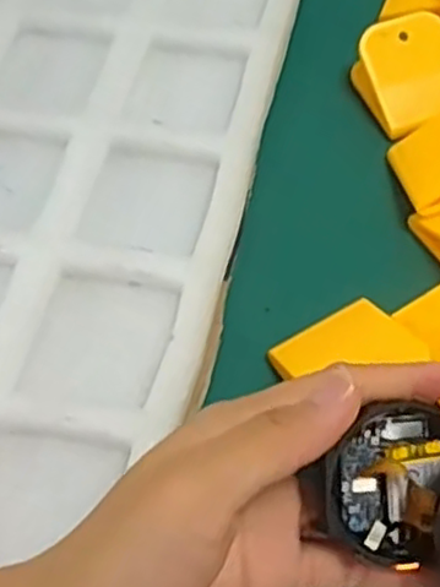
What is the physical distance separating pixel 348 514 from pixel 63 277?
0.157 meters

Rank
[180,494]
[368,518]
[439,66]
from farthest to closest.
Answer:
[439,66] > [368,518] > [180,494]

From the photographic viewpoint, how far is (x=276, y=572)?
9.80 inches

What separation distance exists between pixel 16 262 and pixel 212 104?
11.5 centimetres

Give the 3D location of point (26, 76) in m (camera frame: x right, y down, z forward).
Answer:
(-0.093, -0.105, 0.395)

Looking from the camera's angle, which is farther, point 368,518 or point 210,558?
point 368,518

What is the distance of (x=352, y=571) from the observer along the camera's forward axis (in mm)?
249

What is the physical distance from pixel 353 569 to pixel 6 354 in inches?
5.99

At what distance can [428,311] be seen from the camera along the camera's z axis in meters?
0.317

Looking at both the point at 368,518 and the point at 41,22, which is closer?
the point at 368,518

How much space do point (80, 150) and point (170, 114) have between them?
44 mm

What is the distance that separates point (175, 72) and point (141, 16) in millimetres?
45

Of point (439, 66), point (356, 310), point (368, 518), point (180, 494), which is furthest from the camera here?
point (439, 66)

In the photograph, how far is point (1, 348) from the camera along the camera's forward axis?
315 millimetres

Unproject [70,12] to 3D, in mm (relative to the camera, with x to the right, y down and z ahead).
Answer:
(-75, -143, 413)

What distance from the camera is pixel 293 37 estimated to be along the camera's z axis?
0.423 meters

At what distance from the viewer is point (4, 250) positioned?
337mm

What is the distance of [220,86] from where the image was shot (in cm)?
37.7

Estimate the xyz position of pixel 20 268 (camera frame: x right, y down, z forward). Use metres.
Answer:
(-0.080, -0.010, 0.332)

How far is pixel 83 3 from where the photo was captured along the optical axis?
0.417 m

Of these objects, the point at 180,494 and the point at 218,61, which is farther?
the point at 218,61

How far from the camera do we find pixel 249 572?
246 millimetres

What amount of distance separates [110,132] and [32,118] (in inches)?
1.58
